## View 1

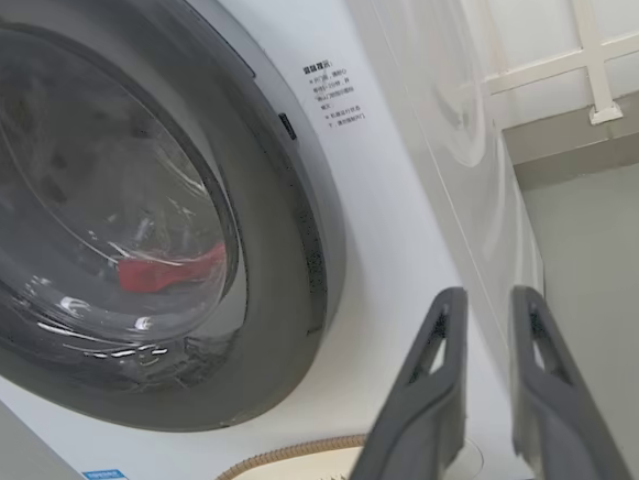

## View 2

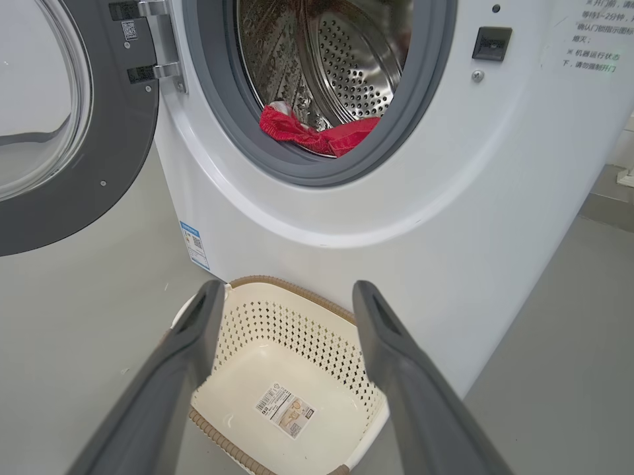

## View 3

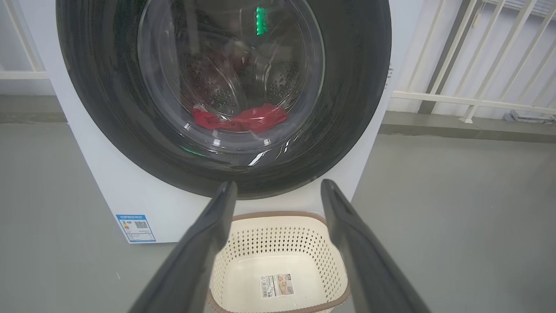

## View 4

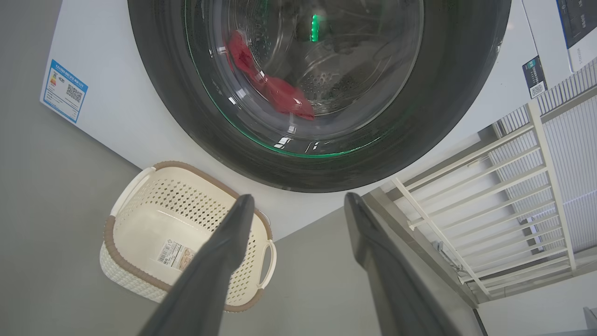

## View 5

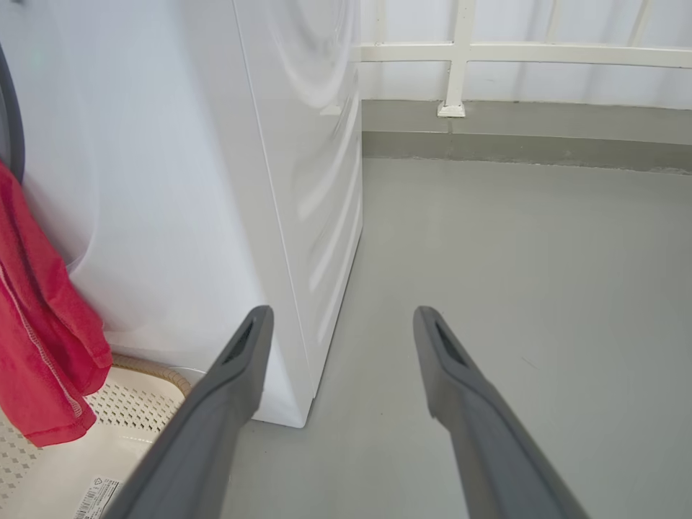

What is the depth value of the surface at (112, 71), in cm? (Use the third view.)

32.7 cm

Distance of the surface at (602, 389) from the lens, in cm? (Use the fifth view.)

48.0 cm

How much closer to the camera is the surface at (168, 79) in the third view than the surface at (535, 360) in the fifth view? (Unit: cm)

11.7 cm

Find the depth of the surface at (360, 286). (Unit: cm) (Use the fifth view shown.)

65.6 cm

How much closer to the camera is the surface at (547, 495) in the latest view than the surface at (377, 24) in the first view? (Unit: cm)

36.1 cm

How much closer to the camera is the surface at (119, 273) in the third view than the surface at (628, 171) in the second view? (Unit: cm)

47.3 cm

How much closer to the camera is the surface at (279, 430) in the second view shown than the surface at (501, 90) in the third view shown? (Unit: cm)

101.3 cm

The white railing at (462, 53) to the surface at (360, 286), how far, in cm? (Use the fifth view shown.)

73.3 cm

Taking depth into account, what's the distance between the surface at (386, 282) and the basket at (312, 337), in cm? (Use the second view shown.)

19.4 cm

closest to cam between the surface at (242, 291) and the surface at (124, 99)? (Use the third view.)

the surface at (124, 99)

